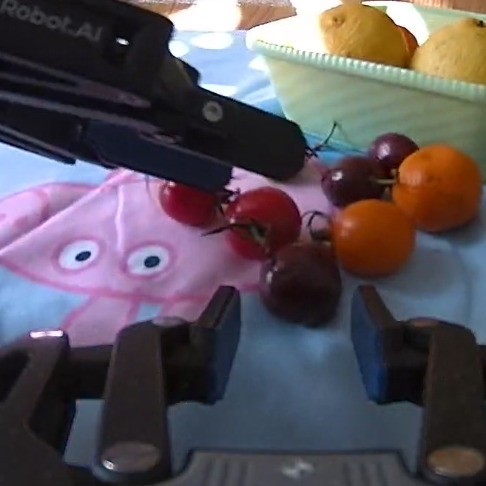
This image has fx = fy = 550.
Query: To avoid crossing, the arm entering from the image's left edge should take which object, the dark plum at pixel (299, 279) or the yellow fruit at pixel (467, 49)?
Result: the dark plum
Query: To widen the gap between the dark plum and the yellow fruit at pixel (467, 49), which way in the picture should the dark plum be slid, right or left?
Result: left
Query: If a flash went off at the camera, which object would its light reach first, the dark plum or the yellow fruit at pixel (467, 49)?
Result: the dark plum
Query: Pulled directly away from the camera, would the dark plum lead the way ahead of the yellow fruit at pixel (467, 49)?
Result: no
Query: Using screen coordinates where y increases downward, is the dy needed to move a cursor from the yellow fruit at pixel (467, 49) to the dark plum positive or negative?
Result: positive
